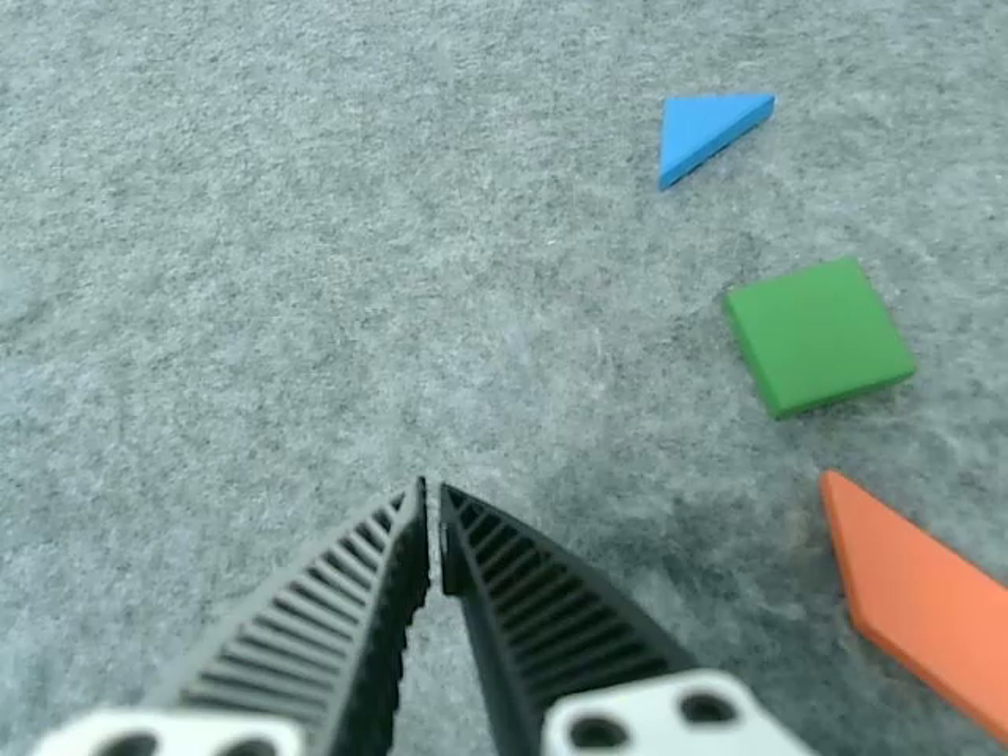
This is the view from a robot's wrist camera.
Which sits further from the lens, the green square or the light blue triangle? Answer in a sentence.
Of the two, the light blue triangle and the green square, the farther is the light blue triangle.
How wide is the green square where the fingers would close on it in cm? Answer in a sentence.
The width across the green square works out to 3.7 cm.
What is the true 3D distance from the light blue triangle at [701, 126] to the green square at [816, 334] in cm? Answer in a sentence.
The straight-line distance between the light blue triangle at [701, 126] and the green square at [816, 334] is 8.4 cm.
